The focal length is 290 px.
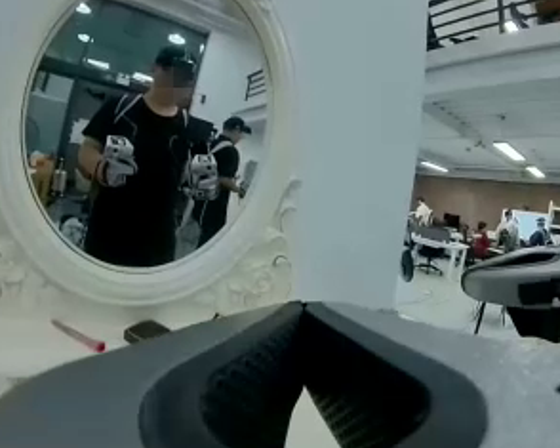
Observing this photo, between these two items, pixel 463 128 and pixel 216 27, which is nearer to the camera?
pixel 216 27

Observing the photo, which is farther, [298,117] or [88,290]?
[298,117]

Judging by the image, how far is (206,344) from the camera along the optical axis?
84 millimetres

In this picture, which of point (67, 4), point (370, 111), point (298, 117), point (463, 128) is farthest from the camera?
point (463, 128)

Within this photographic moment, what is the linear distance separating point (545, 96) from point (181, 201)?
3.45 m

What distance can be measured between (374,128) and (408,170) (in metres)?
0.24

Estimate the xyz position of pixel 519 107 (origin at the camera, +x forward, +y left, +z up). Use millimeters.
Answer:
(2640, -2907, 1285)

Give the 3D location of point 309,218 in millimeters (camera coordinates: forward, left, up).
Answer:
(671, -68, 12)

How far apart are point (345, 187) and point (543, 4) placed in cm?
323.3

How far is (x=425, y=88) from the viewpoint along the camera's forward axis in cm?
265.6

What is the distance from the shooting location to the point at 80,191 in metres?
0.43

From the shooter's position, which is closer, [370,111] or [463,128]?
[370,111]

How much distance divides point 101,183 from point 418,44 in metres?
1.04

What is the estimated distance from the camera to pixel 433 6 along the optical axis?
8.291 feet

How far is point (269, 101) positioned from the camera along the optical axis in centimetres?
56.3

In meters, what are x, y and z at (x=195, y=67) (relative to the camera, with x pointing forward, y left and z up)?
(0.479, 0.165, 0.289)

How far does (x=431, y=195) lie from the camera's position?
5709 mm

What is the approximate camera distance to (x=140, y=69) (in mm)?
435

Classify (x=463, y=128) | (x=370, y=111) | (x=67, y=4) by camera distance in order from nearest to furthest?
(x=67, y=4)
(x=370, y=111)
(x=463, y=128)

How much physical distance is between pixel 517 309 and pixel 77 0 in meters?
0.70

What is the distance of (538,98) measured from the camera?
2.16 meters

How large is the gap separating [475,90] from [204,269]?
3006 mm

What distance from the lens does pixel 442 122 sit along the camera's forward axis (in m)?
3.54
